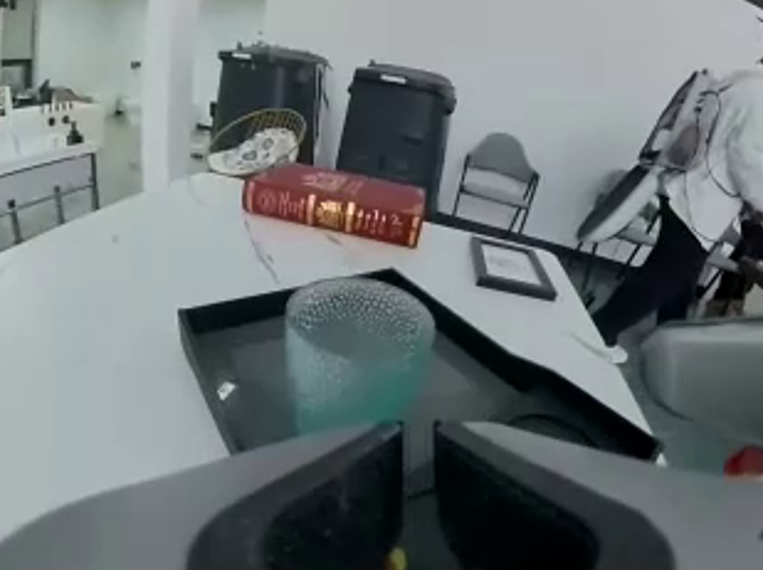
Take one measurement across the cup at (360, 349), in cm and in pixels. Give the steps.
True span ≈ 7.7 cm
Endpoints: (284, 358), (434, 341)
Span in the image = √((434 − 284)² + (358 − 341)²) = 151 px
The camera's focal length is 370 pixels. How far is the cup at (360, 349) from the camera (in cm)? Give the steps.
Depth = focal length × true span / span in the image = 370 × 7.7 / 151 = 18.9 cm
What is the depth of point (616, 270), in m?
2.58
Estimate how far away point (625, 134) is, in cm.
236.9
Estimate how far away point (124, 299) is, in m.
0.30
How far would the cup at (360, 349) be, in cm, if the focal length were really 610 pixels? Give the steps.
Depth = focal length × true span / span in the image = 610 × 7.7 / 151 = 31.1 cm
